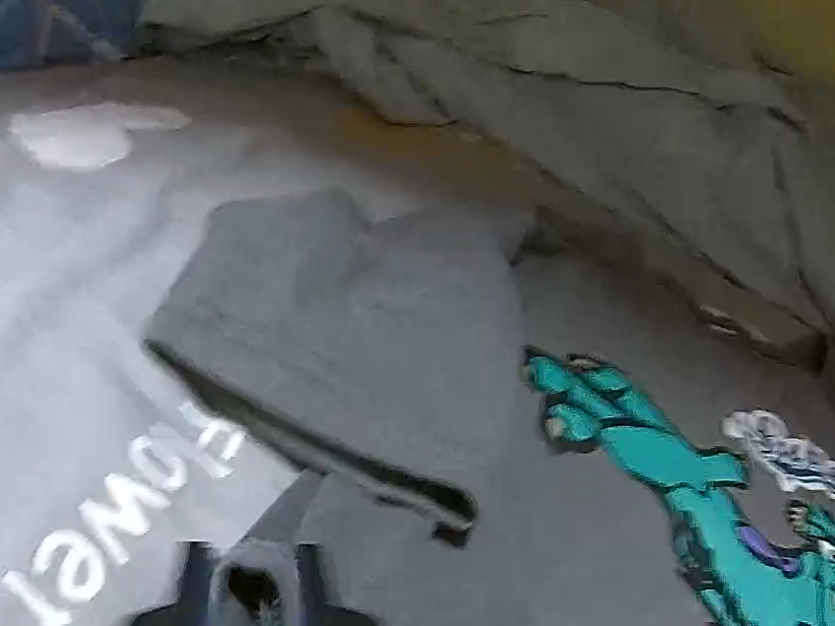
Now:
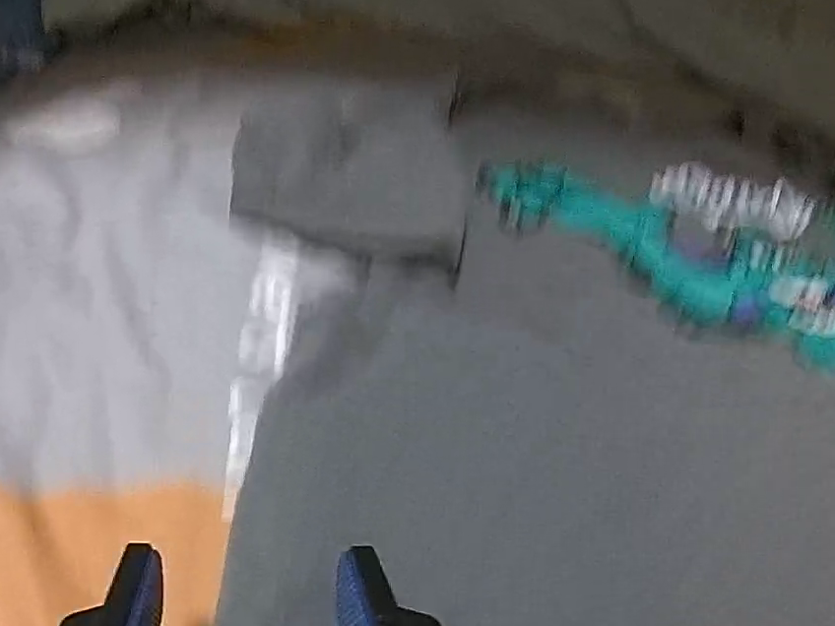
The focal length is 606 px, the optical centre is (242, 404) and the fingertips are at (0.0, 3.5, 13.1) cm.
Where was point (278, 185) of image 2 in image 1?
[229, 311]
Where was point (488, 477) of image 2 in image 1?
out of view
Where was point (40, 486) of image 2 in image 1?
out of view
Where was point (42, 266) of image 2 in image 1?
out of view
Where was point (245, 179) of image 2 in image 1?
[187, 288]
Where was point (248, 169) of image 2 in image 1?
[201, 273]
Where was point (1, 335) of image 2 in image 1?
out of view
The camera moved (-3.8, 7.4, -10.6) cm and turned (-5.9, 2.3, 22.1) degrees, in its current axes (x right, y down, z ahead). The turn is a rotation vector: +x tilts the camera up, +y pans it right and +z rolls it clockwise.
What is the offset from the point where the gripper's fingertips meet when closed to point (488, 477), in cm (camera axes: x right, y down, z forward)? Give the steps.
Same point in image 1: out of view, so can't triangulate
Estimated depth ≈ 16.8 cm
Right of the camera ≈ 7.3 cm
Down from the camera ≈ 2.2 cm
From the fingertips = (right, down, depth) − fingertips = (7.3, 2.2, 16.8) − (0.0, 3.5, 13.1) = (7.3, -1.3, 3.7) cm
Between the fingers? no
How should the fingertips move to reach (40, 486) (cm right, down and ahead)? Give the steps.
Same point in image 1: out of view, so can't triangulate
Estimated depth ≈ 18.9 cm
Right of the camera ≈ -6.6 cm
Down from the camera ≈ 2.7 cm
From the fingertips = (right, down, depth) − fingertips = (-6.6, 2.7, 18.9) − (0.0, 3.5, 13.1) = (-6.6, -0.8, 5.8) cm
Between the fingers? no
